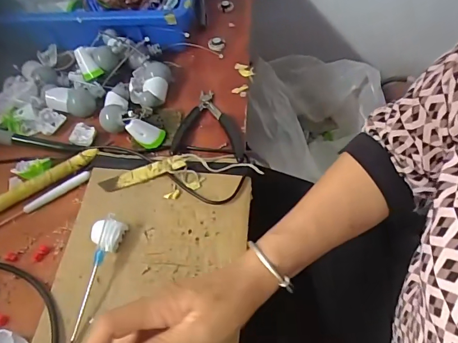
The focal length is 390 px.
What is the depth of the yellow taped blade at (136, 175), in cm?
45.1
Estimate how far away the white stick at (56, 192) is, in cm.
45.1
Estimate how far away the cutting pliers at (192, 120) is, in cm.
49.6
